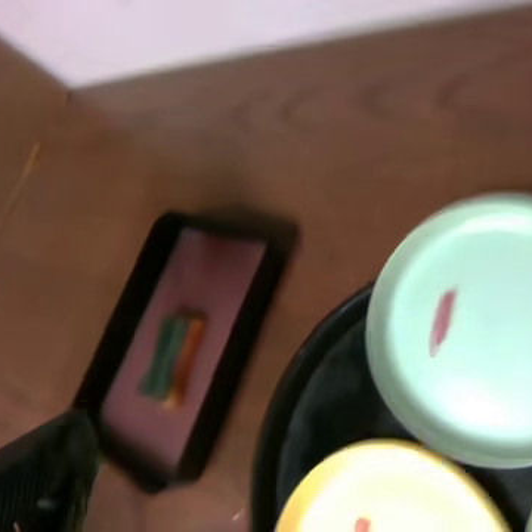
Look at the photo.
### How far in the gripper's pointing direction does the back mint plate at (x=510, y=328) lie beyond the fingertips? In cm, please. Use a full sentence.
Ignoring sideways offset, the back mint plate at (x=510, y=328) is ahead of the fingertips along the approach axis by 22.0 cm.

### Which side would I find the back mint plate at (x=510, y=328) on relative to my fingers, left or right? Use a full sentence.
In the photo, the back mint plate at (x=510, y=328) is found to the right of the gripper.

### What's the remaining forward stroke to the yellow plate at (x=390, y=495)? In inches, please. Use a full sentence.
To be level with the yellow plate at (x=390, y=495), the gripper must still advance 7.0 in.

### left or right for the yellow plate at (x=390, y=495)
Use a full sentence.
To center on the yellow plate at (x=390, y=495), the arm must translate right.

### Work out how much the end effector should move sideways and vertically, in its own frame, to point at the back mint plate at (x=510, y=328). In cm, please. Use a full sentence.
In the gripper's own frame, pointing the fingers straight at the back mint plate at (x=510, y=328) calls for a shift of 13.5 cm right and 11.2 cm down.

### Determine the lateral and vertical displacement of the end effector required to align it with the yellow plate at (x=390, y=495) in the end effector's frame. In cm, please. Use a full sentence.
The alignment correction needed for the yellow plate at (x=390, y=495) in the gripper's frame is 5.2 cm right and 23.1 cm down.

